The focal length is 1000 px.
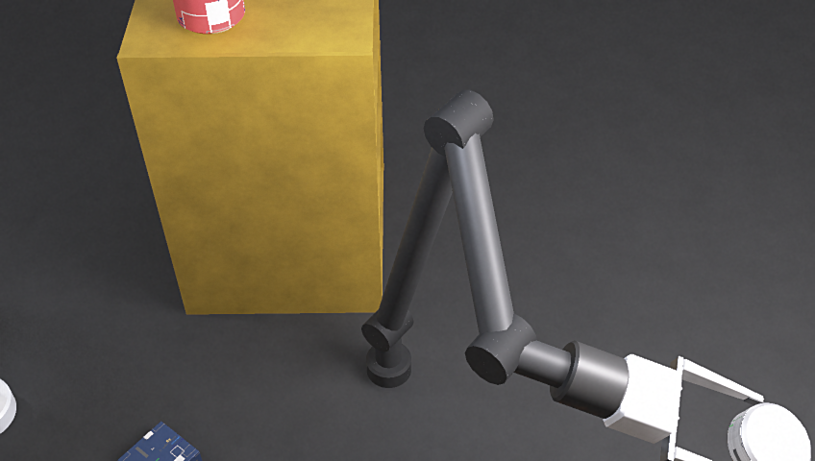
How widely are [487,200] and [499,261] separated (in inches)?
2.59

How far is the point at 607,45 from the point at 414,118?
1.517 ft

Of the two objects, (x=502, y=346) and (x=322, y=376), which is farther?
(x=322, y=376)

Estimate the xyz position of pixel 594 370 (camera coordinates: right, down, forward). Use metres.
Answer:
(0.190, 0.142, 1.016)

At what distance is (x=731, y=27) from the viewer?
6.936ft

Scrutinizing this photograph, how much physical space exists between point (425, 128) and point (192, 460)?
2.066 feet

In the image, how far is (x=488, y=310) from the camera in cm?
102.2

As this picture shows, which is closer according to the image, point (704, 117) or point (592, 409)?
point (592, 409)

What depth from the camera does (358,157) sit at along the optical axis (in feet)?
4.428

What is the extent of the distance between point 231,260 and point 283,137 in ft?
0.873

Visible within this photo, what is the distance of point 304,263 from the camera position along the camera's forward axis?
150.9cm

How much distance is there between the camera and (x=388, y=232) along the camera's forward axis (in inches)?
67.57

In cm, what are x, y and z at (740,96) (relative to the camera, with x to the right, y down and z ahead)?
(65.3, -26.3, 195.9)

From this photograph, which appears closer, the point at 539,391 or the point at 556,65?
the point at 539,391

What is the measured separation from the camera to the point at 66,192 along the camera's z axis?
1.787m

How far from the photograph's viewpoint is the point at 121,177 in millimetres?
1813

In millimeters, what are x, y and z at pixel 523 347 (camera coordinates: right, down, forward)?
(118, 119, 1019)

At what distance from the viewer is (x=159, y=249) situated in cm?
169.3

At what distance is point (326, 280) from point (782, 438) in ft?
2.371

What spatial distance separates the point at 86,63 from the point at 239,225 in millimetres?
798

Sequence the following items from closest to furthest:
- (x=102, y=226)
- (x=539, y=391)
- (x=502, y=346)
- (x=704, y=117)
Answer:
(x=502, y=346) < (x=539, y=391) < (x=102, y=226) < (x=704, y=117)

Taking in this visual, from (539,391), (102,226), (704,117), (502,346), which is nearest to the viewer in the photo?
(502,346)

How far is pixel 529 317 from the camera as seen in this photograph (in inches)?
62.59
